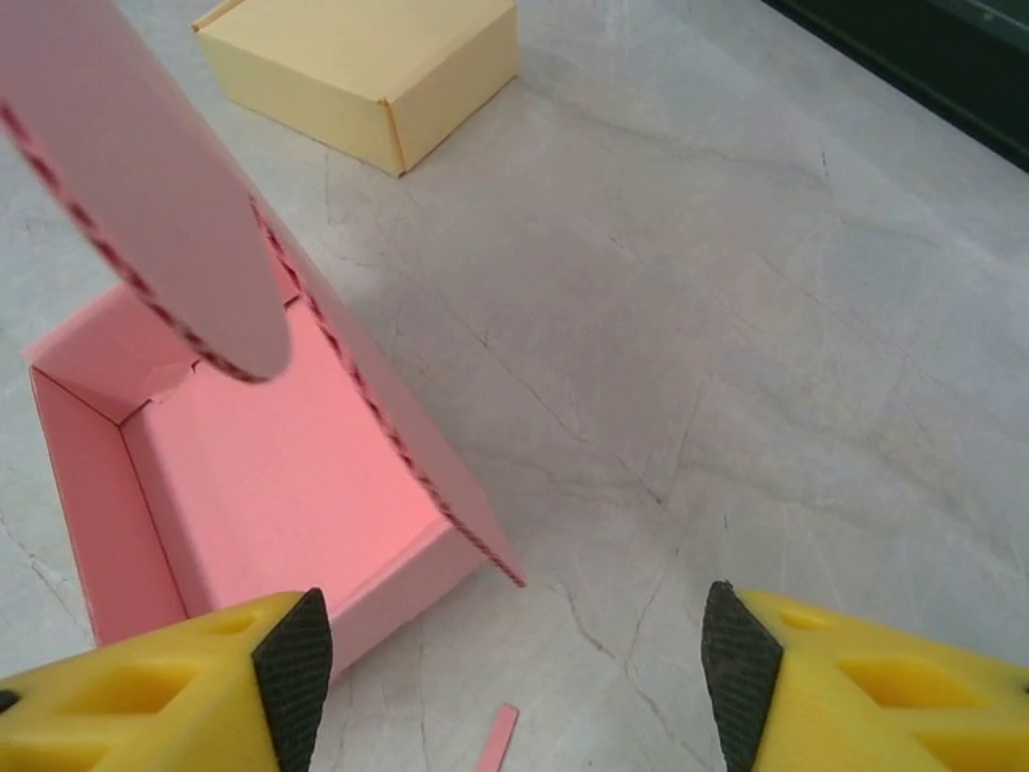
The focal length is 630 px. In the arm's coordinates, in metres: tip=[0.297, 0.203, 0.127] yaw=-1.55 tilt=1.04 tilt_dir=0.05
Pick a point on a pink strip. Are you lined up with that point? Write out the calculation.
Pink strip: pixel (502, 735)
Spot straight below the gripper: (539, 714)
Error right in the image ≈ -0.011 m
Error up in the image ≈ -0.006 m
Image right, in the arm's axes = (cos(yaw), sin(yaw)) = (cos(-1.55), sin(-1.55)) = (0.021, -1.000)
Image up, in the arm's axes = (-sin(yaw), cos(yaw)) = (1.000, 0.021)
Move = error right × image right + error up × image up = -0.011 × (0.021, -1.000) + (-0.006) × (1.000, 0.021) = (-0.006, 0.011) m
Goal = tip + move = (0.297, 0.203) + (-0.006, 0.011) = (0.291, 0.214) m
Distance to move = √((-0.006)² + 0.011²) = 0.013 m
Lined up (within 0.02 m)? 0.013 < 0.02, so yes
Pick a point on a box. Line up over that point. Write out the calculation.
Box: pixel (377, 79)
Spot straight below the gripper: (539, 714)
Error right in the image ≈ -0.068 m
Error up in the image ≈ 0.273 m
Image right, in the arm's axes = (cos(yaw), sin(yaw)) = (cos(-1.55), sin(-1.55)) = (0.021, -1.000)
Image up, in the arm's axes = (-sin(yaw), cos(yaw)) = (1.000, 0.021)
Move = error right × image right + error up × image up = -0.068 × (0.021, -1.000) + 0.273 × (1.000, 0.021) = (0.272, 0.074) m
Goal = tip + move = (0.297, 0.203) + (0.272, 0.074) = (0.569, 0.277) m
Distance to move = √(0.272² + 0.074²) = 0.282 m
Lined up before the move (within 0.02 m)? 0.282 ≥ 0.02, so no
